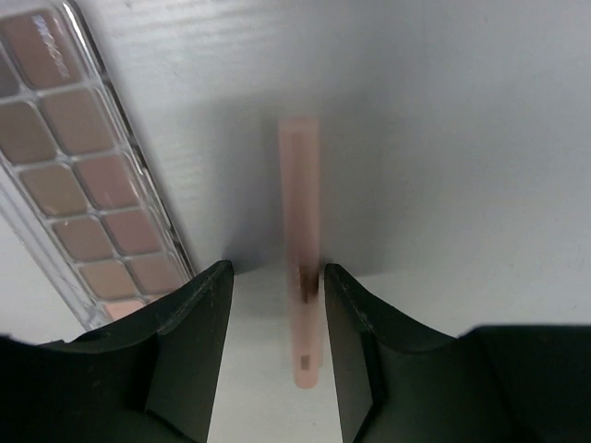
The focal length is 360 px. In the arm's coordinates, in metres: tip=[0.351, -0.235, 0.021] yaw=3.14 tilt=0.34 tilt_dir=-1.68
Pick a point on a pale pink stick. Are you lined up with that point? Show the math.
Pale pink stick: at (298, 133)
Spot straight below the gripper: (278, 268)
Gap right in the image ≈ 0.008 m
Gap up in the image ≈ 0.058 m
Image right, in the arm's axes = (cos(yaw), sin(yaw)) = (cos(3.14), sin(3.14)) = (-1.000, 0.002)
Image up, in the arm's axes = (-sin(yaw), cos(yaw)) = (-0.002, -1.000)
Move = gap right · image right + gap up · image up = 0.008 · (-1.000, 0.002) + 0.058 · (-0.002, -1.000) = (-0.008, -0.058) m
Goal = tip + move = (0.351, -0.235) + (-0.008, -0.058) = (0.343, -0.293) m
Length of the move = √((-0.008)² + (-0.058)²) = 0.059 m
Lined up (within 0.02 m)? 0.059 ≥ 0.02, so no
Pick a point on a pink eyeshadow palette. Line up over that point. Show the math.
Pink eyeshadow palette: at (80, 200)
Spot straight below the gripper: (278, 268)
Gap right in the image ≈ -0.070 m
Gap up in the image ≈ 0.034 m
Image right, in the arm's axes = (cos(yaw), sin(yaw)) = (cos(3.14), sin(3.14)) = (-1.000, 0.002)
Image up, in the arm's axes = (-sin(yaw), cos(yaw)) = (-0.002, -1.000)
Move = gap right · image right + gap up · image up = -0.070 · (-1.000, 0.002) + 0.034 · (-0.002, -1.000) = (0.070, -0.034) m
Goal = tip + move = (0.351, -0.235) + (0.070, -0.034) = (0.421, -0.269) m
Length of the move = √(0.070² + (-0.034)²) = 0.078 m
Lined up already (within 0.02 m)? 0.078 ≥ 0.02, so no
